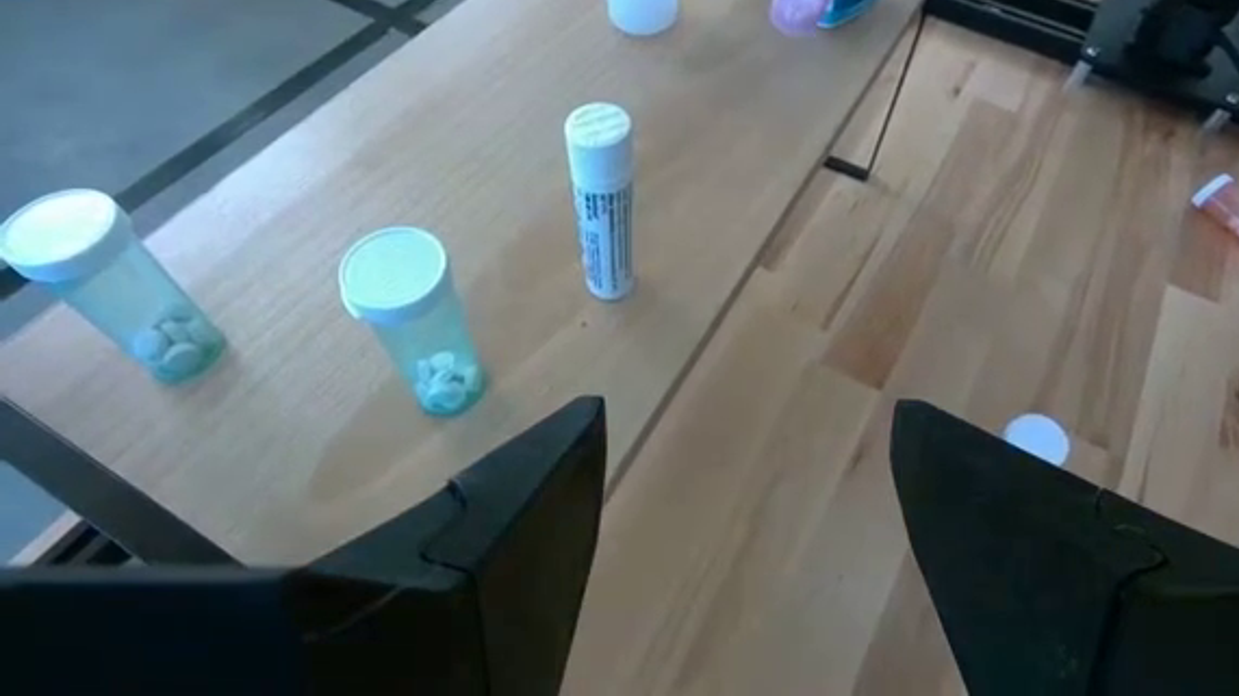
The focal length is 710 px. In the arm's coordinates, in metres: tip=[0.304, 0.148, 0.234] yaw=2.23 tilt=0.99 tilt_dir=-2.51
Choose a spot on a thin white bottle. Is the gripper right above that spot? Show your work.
Thin white bottle: at (602, 198)
Where the gripper would land: (701, 690)
Error right in the image ≈ -0.036 m
Error up in the image ≈ 0.097 m
Image right, in the arm's axes = (cos(yaw), sin(yaw)) = (cos(2.23), sin(2.23)) = (-0.612, 0.790)
Image up, in the arm's axes = (-sin(yaw), cos(yaw)) = (-0.790, -0.612)
Move = error right · image right + error up · image up = -0.036 · (-0.612, 0.790) + 0.097 · (-0.790, -0.612) = (-0.055, -0.088) m
Goal = tip + move = (0.304, 0.148) + (-0.055, -0.088) = (0.249, 0.060) m
Distance to move = √((-0.055)² + (-0.088)²) = 0.104 m
Lined up (within 0.02 m)? 0.104 ≥ 0.02, so no
